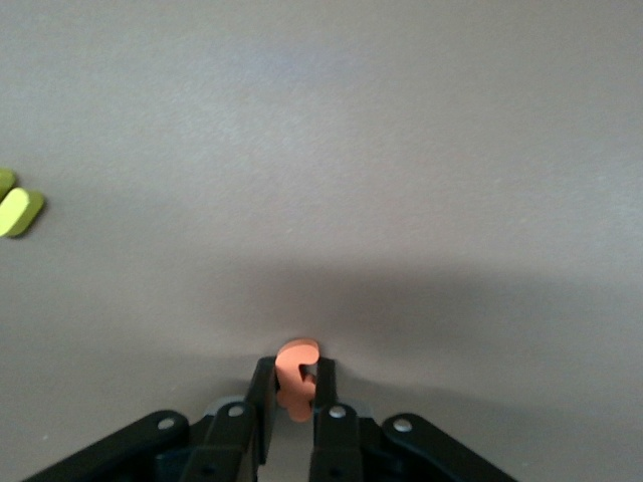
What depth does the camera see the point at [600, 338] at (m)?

It's roughly 0.16m from the lens.

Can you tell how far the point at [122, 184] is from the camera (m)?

The depth is 0.16m.

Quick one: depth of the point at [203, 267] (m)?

0.16m, roughly.

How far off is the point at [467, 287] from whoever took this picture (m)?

The camera is 0.16m from the point at [467, 287].

